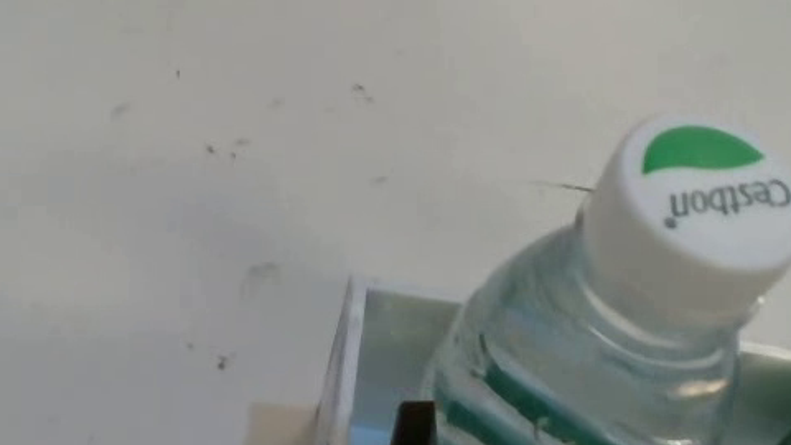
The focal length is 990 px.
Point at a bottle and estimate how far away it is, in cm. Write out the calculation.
Pixel: (577, 383)
Edge pixels: (498, 270), (728, 403)
Size in pixels = √((728 - 498)² + (403 - 270)²) = 266 px
Physical size ≈ 4.9 cm
Distance = focal length × physical size / size in pixels = 990 × 4.9 / 266 = 18.2 cm
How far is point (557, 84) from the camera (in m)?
0.448
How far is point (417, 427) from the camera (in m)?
0.165
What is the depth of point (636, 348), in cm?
16.5
